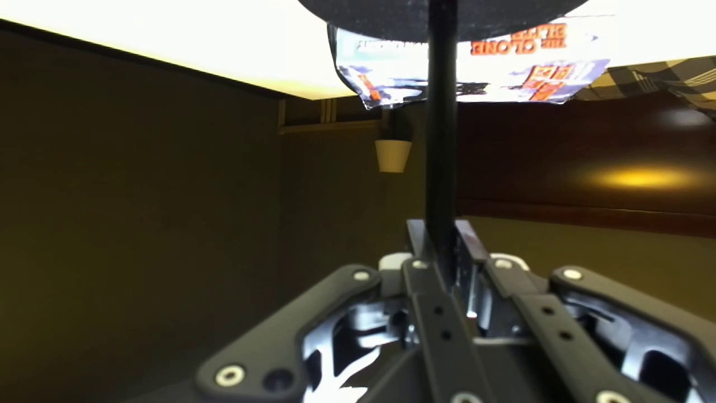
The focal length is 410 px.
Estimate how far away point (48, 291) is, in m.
2.178
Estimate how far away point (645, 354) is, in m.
0.101
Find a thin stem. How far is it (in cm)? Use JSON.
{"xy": [441, 140], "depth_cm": 15.6}
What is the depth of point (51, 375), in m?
2.205
